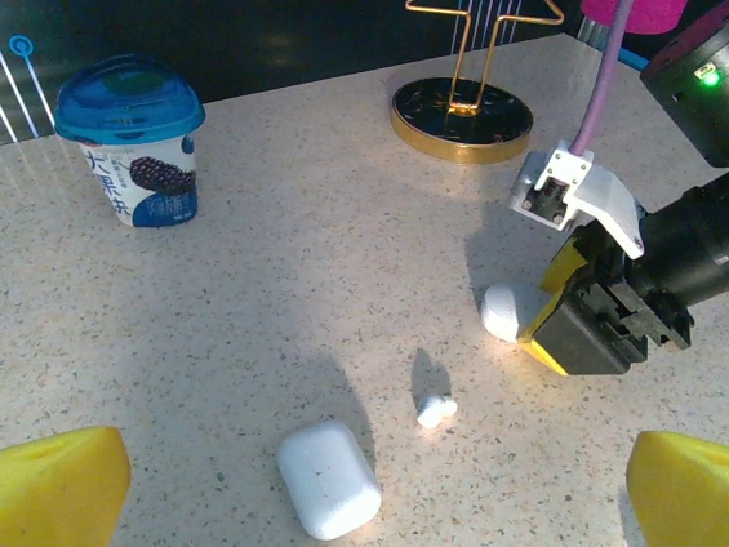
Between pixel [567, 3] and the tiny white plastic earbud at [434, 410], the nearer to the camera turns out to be the tiny white plastic earbud at [434, 410].
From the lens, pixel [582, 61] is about 71.7 cm away.
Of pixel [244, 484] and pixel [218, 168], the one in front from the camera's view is pixel [244, 484].
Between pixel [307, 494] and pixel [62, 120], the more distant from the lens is pixel [62, 120].
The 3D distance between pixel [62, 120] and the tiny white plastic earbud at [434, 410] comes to 30.8 cm.
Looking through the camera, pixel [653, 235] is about 27.6 cm away.
